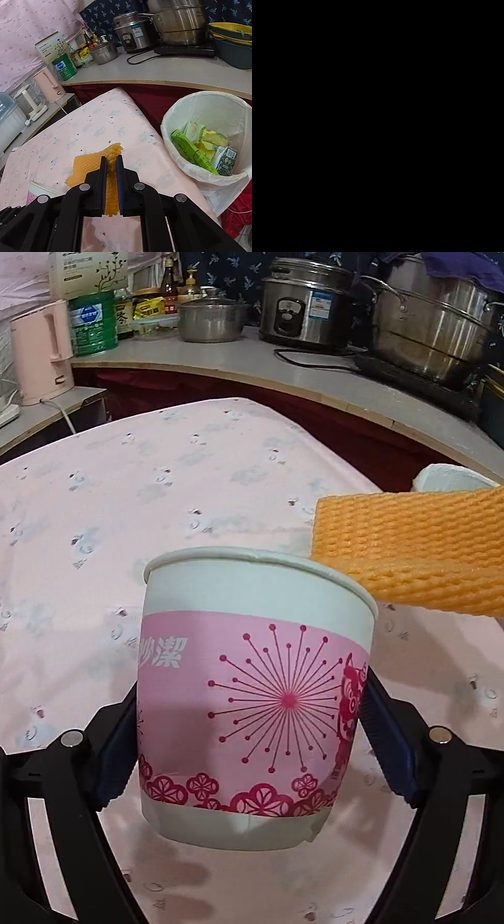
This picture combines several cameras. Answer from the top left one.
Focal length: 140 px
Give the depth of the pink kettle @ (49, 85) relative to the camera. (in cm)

74.7

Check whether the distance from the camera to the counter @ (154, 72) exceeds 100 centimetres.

No.

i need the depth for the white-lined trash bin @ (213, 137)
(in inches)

11.7

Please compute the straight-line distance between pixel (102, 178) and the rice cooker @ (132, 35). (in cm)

76.8

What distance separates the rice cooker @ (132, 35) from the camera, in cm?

63.1

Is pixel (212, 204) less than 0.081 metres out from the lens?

No.

